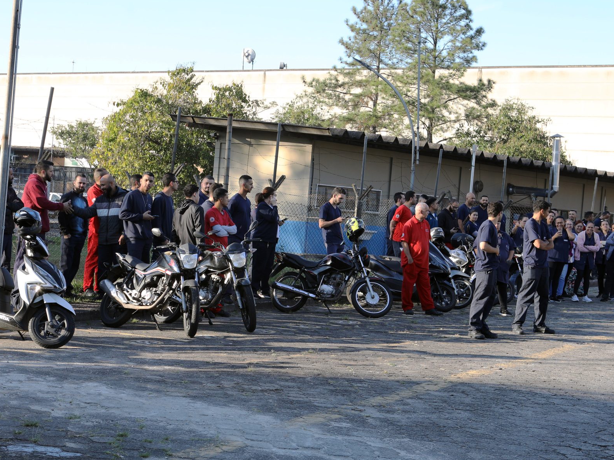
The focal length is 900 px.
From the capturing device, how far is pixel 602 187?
41.1 m

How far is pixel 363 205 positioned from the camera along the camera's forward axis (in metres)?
28.7

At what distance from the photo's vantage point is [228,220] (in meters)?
13.1

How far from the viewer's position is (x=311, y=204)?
94.3ft

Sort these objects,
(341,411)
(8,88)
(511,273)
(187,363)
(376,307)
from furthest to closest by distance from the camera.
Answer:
(511,273) → (376,307) → (8,88) → (187,363) → (341,411)

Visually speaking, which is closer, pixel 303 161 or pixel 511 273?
pixel 511 273

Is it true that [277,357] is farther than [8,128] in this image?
No

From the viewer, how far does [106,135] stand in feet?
133

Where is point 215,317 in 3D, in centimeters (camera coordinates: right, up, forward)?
(-132, -126, 1284)

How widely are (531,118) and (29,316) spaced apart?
4929cm

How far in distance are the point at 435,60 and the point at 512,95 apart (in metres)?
16.6

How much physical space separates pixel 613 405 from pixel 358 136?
20.6 metres

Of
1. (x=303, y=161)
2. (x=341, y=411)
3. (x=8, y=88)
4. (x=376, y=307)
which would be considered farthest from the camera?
(x=303, y=161)

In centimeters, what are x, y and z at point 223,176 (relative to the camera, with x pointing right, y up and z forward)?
(-282, 181, 3037)

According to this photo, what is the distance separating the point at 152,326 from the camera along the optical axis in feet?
38.2

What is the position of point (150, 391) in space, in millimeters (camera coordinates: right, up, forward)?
(-1317, -1362, 7481)

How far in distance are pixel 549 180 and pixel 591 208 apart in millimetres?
3931

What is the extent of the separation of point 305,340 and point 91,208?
386 centimetres

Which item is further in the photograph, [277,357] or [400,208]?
[400,208]

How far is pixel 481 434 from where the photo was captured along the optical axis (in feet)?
22.1

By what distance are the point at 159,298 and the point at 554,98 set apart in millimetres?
59682

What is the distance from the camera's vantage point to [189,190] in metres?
12.9

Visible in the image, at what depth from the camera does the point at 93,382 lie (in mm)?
7692
